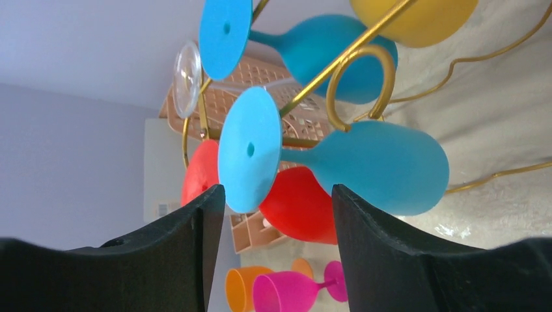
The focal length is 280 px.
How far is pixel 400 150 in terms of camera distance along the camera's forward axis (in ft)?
0.668

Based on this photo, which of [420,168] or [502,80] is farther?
[502,80]

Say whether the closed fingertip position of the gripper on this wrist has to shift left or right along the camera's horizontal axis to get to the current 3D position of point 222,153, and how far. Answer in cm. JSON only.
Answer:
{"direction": "left", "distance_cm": 3.9}

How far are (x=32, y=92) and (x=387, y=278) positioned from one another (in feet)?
2.902

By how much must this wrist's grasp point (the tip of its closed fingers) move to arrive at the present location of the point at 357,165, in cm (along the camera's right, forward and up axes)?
(5.4, 4.5, 1.2)

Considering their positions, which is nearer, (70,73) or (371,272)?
(371,272)

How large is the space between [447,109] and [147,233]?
42.8 centimetres

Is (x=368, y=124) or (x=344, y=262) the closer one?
(x=344, y=262)

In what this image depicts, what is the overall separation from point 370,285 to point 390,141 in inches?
5.40

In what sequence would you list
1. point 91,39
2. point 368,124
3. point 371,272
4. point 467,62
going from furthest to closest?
point 91,39 → point 467,62 → point 368,124 → point 371,272

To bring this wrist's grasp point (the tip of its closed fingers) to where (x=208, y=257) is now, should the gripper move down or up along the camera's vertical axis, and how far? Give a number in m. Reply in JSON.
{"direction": "down", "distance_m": 0.024}

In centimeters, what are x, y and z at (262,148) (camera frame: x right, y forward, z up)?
(-1.1, 15.6, 0.7)

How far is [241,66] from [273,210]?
372mm

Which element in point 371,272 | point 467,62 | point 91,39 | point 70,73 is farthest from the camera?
point 70,73

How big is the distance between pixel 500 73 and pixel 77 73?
2.565 ft

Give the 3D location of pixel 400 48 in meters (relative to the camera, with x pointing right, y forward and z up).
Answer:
(0.197, 0.464, 0.186)

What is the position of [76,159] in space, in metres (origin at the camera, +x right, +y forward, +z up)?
(-0.507, 0.692, 0.003)

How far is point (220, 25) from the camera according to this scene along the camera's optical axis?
0.207m

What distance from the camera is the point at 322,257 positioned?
57.9 cm

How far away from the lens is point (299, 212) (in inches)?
10.21

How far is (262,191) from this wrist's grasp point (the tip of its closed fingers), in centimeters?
0.9

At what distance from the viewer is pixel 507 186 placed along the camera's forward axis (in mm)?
337

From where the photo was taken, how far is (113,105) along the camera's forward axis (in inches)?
30.18

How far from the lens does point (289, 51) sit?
0.235 m

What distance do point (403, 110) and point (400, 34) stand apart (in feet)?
0.812

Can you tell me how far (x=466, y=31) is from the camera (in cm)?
38.5

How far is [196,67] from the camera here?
234mm
